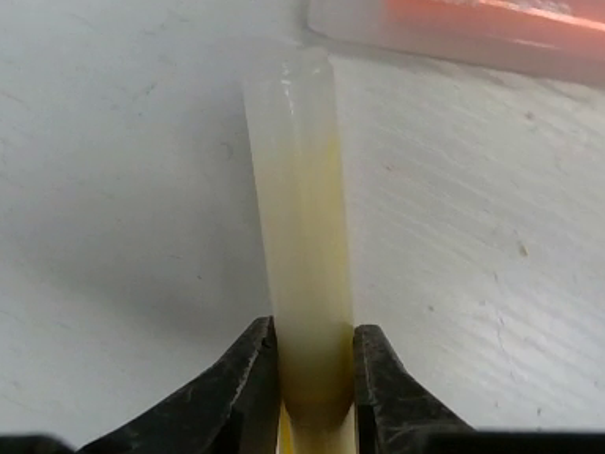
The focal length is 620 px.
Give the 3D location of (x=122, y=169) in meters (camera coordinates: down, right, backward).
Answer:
(-0.015, -0.048, -0.169)

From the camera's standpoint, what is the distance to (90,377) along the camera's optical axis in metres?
0.186

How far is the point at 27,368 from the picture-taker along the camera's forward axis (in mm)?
189

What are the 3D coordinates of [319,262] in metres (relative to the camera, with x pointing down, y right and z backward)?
(0.008, 0.004, -0.133)

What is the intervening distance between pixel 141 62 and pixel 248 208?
4.6 centimetres

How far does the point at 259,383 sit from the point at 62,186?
0.099 meters

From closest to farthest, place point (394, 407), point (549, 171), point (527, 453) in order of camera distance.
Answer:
point (527, 453) → point (394, 407) → point (549, 171)

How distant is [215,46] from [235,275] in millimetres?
60

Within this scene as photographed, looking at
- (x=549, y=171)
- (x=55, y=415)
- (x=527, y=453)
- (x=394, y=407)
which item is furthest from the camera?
(x=55, y=415)

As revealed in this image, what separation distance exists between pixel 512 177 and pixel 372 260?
4.2 cm

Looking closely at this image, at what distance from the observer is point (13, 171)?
0.174 metres

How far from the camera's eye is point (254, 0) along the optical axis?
155 millimetres

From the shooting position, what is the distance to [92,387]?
7.36 inches

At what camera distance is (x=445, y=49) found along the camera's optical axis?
0.140 m

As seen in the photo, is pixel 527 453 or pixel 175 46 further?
pixel 175 46

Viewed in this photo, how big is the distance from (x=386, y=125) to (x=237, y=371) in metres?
0.078

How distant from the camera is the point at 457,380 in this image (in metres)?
0.171

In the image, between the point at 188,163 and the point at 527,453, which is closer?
the point at 527,453

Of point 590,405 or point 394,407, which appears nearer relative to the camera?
point 394,407

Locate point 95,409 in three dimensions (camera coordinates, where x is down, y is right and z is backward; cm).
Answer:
(5.6, -6.3, -18.9)

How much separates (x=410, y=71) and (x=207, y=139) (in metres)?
0.055

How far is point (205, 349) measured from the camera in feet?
0.587

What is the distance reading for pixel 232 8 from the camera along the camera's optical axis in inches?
6.14
